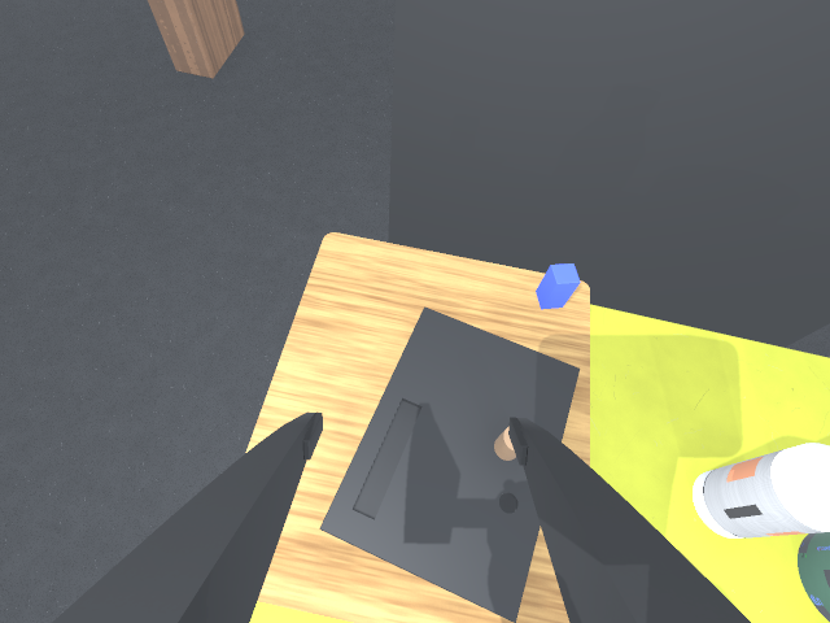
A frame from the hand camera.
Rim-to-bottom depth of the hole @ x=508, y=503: 6mm
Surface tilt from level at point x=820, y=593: 85°
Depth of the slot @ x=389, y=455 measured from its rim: 7mm
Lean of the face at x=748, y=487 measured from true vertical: 0°
